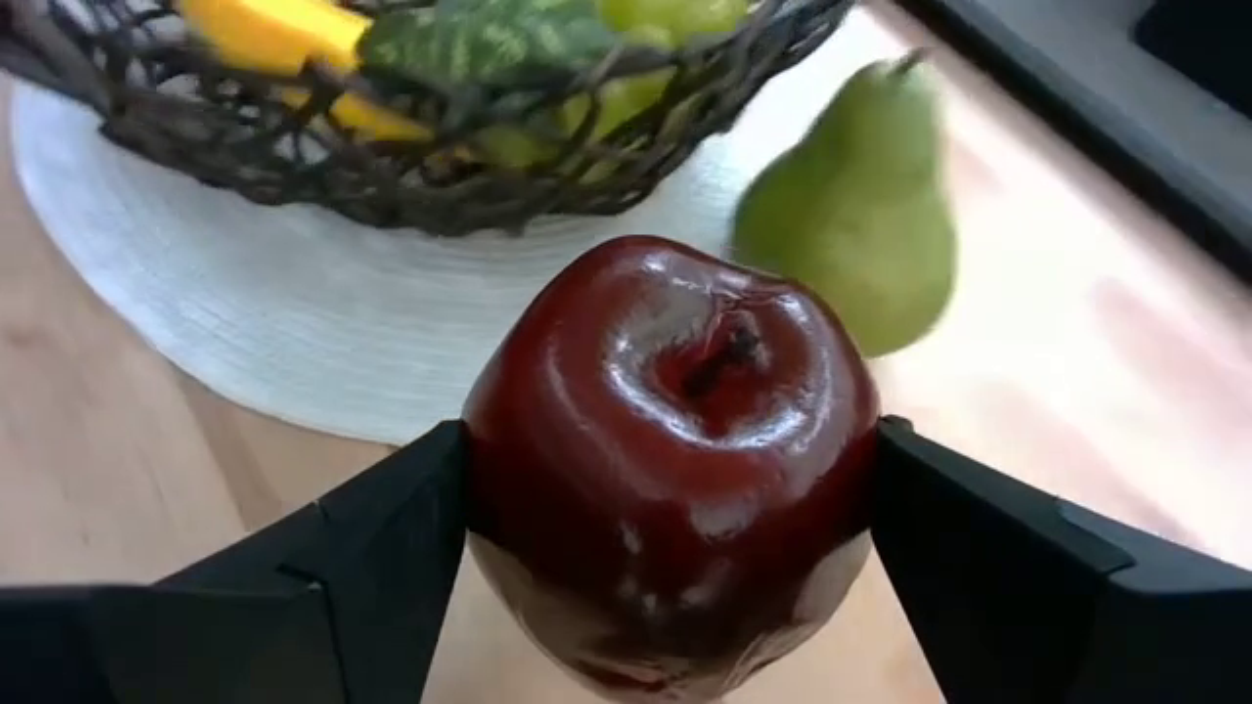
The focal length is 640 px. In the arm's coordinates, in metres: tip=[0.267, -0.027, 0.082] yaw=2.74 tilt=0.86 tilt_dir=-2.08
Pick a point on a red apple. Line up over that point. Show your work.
Red apple: at (671, 458)
Going straight down, the gripper lands at: (682, 457)
Error right in the image ≈ -0.007 m
Error up in the image ≈ -0.009 m
Image right, in the arm's axes = (cos(yaw), sin(yaw)) = (cos(2.74), sin(2.74)) = (-0.920, 0.391)
Image up, in the arm's axes = (-sin(yaw), cos(yaw)) = (-0.391, -0.920)
Move = error right × image right + error up × image up = -0.007 × (-0.920, 0.391) + (-0.009) × (-0.391, -0.920) = (0.010, 0.006) m
Goal = tip + move = (0.267, -0.027) + (0.010, 0.006) = (0.277, -0.021) m
Distance to move = √(0.010² + 0.006²) = 0.012 m
Lined up to begin with (within 0.02 m)? 0.012 < 0.02, so yes
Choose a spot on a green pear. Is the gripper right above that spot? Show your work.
Green pear: at (853, 202)
Going straight down, the gripper lands at: (682, 457)
Error right in the image ≈ 0.063 m
Error up in the image ≈ 0.093 m
Image right, in the arm's axes = (cos(yaw), sin(yaw)) = (cos(2.74), sin(2.74)) = (-0.920, 0.391)
Image up, in the arm's axes = (-sin(yaw), cos(yaw)) = (-0.391, -0.920)
Move = error right × image right + error up × image up = 0.063 × (-0.920, 0.391) + 0.093 × (-0.391, -0.920) = (-0.094, -0.061) m
Goal = tip + move = (0.267, -0.027) + (-0.094, -0.061) = (0.173, -0.088) m
Distance to move = √((-0.094)² + (-0.061)²) = 0.112 m
Lined up (within 0.02 m)? 0.112 ≥ 0.02, so no
